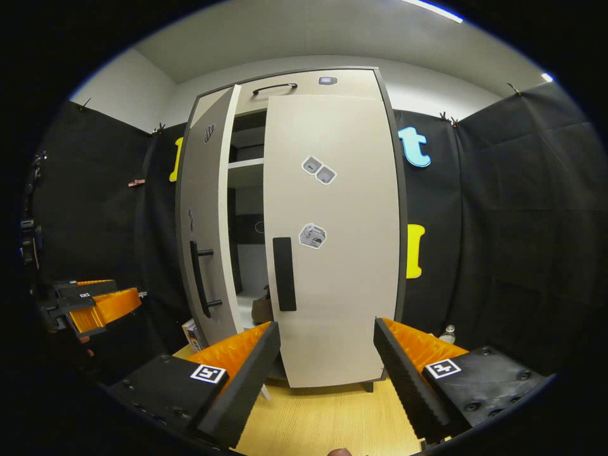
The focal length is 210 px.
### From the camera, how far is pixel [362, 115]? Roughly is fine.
36 cm.

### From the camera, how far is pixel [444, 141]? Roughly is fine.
96 cm.

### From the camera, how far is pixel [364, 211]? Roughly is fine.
36 cm.

